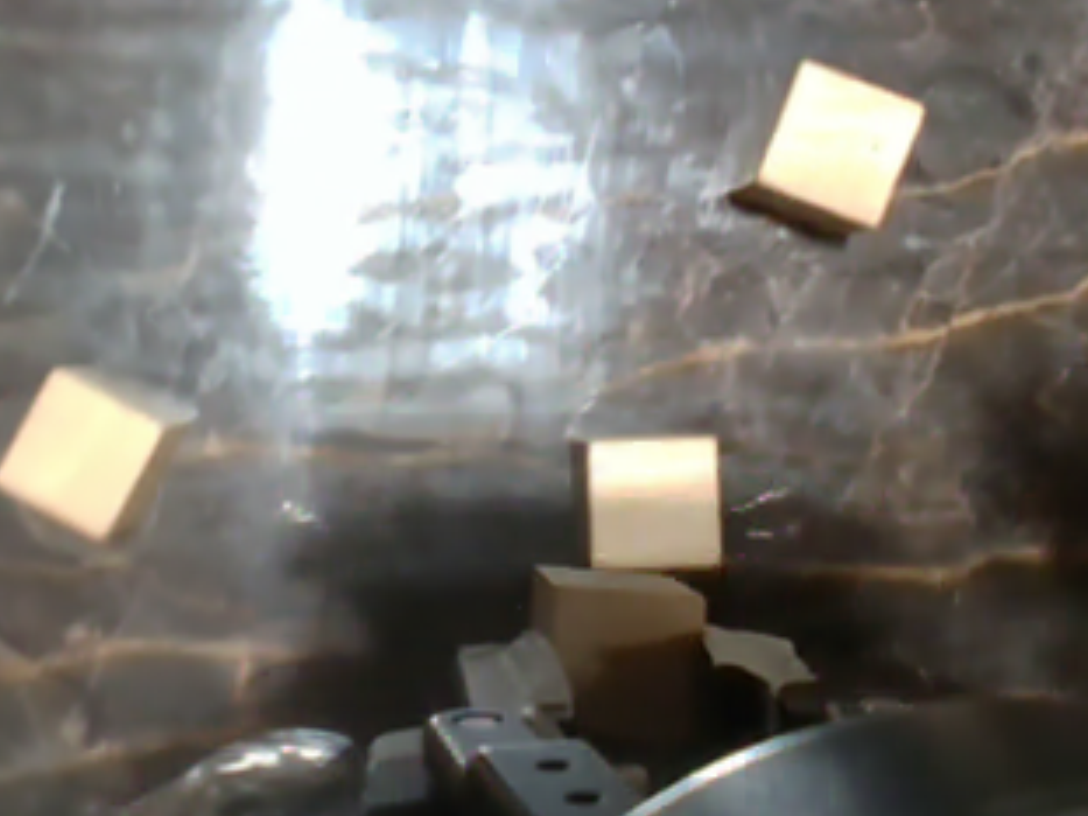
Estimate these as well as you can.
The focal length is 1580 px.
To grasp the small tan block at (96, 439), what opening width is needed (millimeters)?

22 mm

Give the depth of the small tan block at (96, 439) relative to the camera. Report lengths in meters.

0.239 m

